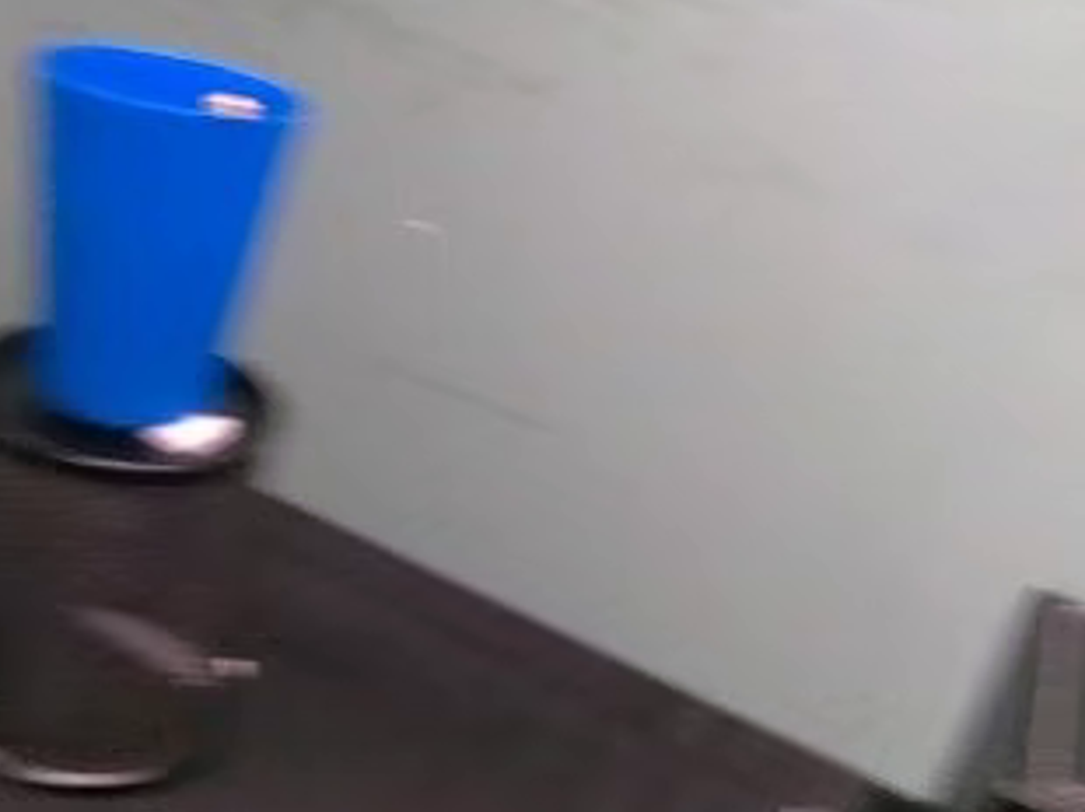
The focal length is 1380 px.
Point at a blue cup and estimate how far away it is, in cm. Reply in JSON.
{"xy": [162, 145], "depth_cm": 29.7}
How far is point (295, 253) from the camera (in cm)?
85.3
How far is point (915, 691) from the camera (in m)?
0.750
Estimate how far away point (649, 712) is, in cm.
45.9
